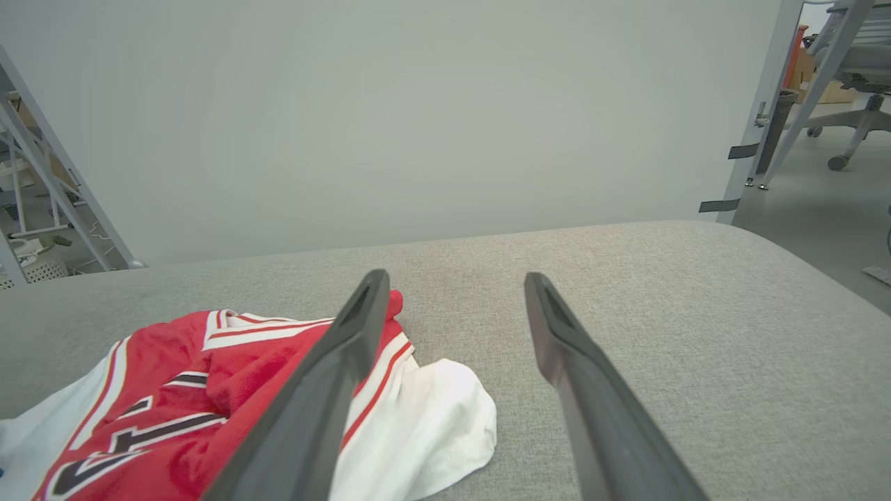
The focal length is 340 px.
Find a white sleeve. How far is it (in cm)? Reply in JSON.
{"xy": [422, 442], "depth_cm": 16.8}
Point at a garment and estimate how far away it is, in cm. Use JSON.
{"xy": [134, 435], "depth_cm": 16.7}
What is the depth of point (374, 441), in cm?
17.3
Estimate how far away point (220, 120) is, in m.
0.55
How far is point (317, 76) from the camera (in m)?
0.51
